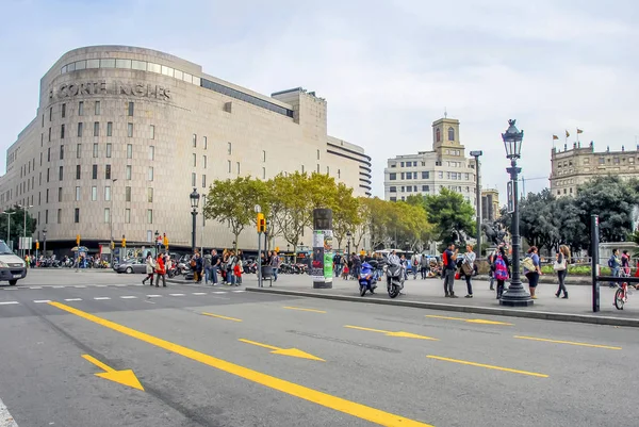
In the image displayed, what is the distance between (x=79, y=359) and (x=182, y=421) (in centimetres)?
378

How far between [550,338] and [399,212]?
70025 mm

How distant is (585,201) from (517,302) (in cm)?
4833

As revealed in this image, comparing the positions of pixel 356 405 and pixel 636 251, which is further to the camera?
pixel 636 251

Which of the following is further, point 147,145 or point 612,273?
point 147,145

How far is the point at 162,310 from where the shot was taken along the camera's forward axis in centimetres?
1520

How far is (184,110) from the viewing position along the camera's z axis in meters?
78.7

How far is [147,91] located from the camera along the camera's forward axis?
74.3 metres

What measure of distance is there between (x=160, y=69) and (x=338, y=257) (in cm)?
4884

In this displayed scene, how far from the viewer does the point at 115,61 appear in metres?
73.9

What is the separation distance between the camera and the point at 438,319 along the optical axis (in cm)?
1323

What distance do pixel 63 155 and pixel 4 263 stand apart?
181ft

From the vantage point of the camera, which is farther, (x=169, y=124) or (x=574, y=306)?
(x=169, y=124)

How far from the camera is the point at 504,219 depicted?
53312 millimetres

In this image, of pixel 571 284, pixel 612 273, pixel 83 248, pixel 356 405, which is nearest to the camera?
pixel 356 405

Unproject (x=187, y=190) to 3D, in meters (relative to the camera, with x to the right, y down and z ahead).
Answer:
(-19.52, -3.48, 79.69)

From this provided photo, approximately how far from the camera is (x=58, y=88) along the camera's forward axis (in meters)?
74.6

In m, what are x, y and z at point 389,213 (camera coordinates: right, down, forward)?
(10.36, 0.00, 79.69)

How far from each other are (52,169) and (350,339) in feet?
251

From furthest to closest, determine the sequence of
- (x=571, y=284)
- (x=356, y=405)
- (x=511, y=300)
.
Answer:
(x=571, y=284), (x=511, y=300), (x=356, y=405)

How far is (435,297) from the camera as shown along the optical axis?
18453 mm

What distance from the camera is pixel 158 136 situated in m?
75.9

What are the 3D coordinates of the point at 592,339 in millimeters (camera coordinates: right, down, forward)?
(5164, 2376, 10148)
